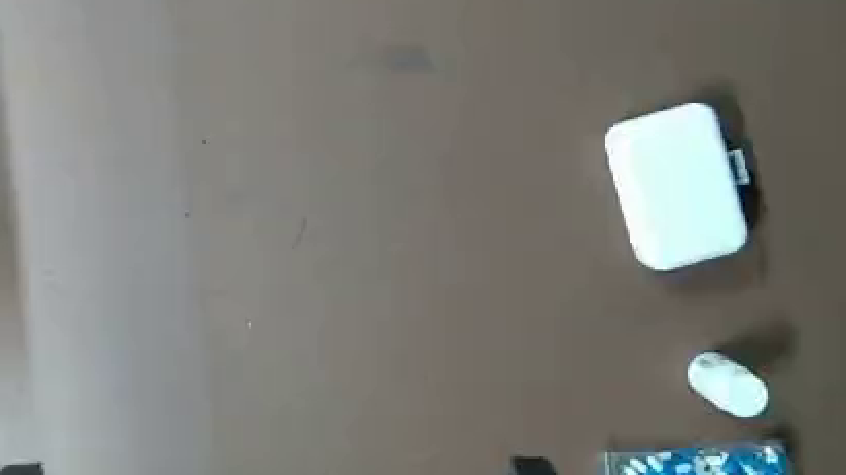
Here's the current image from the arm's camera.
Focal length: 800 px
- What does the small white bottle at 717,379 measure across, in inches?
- 1.3 inches
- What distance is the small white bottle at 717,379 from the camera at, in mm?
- 547 millimetres
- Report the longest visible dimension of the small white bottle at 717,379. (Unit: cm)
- 6.1 centimetres
